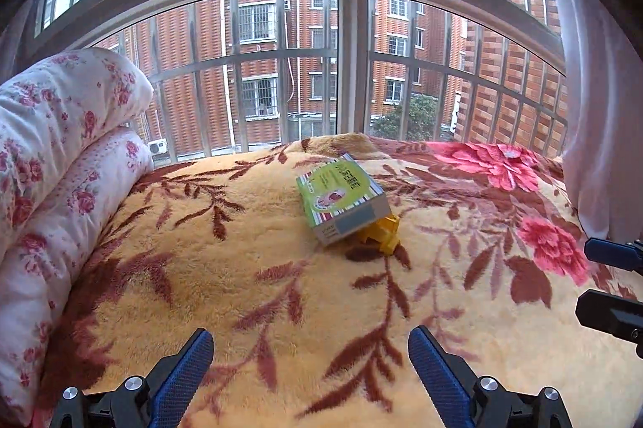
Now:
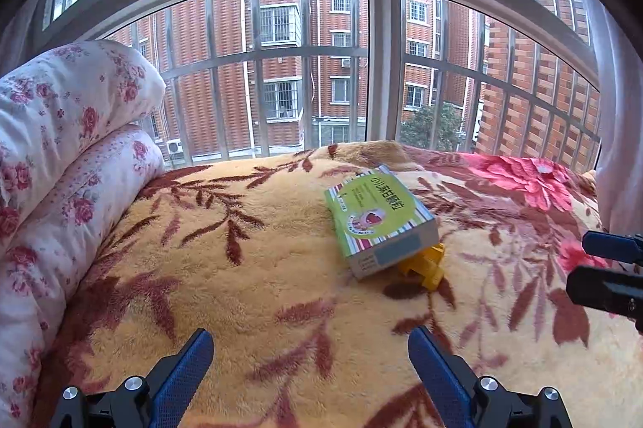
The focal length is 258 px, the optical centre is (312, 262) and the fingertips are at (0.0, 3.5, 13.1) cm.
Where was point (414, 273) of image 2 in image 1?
[371, 240]
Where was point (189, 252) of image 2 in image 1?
[182, 232]
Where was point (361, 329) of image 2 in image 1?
[326, 285]
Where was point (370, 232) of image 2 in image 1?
[331, 207]
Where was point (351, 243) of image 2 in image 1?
[316, 216]
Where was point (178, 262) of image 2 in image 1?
[173, 240]
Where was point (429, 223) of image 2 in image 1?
[380, 196]
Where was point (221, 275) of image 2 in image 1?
[209, 248]
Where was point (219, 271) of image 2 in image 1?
[208, 246]
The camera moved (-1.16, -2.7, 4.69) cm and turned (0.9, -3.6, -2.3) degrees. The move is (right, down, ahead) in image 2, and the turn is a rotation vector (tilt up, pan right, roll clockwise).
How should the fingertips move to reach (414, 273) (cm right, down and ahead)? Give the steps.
Match in image 1: (371, 240)
Lens distortion: small
Corrected for the turn = (371, 240) rotated by (-0.9, 3.6, 2.3) degrees = (389, 246)
Shift in y = 246 − 273 = -27 px
Pixels from centre = 246 − 262 = -16 px
Depth = (focal length × move down − pixels from centre × move ahead) ÷ shift = (258 × (-2.7) − (-16) × 4.69) ÷ (-27) = (-696.6 − (-75.04)) ÷ (-27) = -621.56 ÷ (-27) = 23.0 cm
Right of the camera ≈ 9.5 cm
Down from the camera ≈ 1.0 cm
From the fingertips = (right, down, depth) − fingertips = (9.5, 1.0, 23.0) − (0.0, 3.5, 13.1) = (9.5, -2.5, 9.9) cm
If I closed now, would that point be between the fingertips? no
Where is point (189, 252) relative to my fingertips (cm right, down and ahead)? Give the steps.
Match in image 1: (182, 232)
Lens distortion: too large to triangulate
Estimated depth ≈ 24.8 cm
Right of the camera ≈ -12.9 cm
Down from the camera ≈ -1.0 cm
From the fingertips = (right, down, depth) − fingertips = (-12.9, -1.0, 24.8) − (0.0, 3.5, 13.1) = (-12.9, -4.5, 11.7) cm
If I closed now, would that point be between the fingertips? no
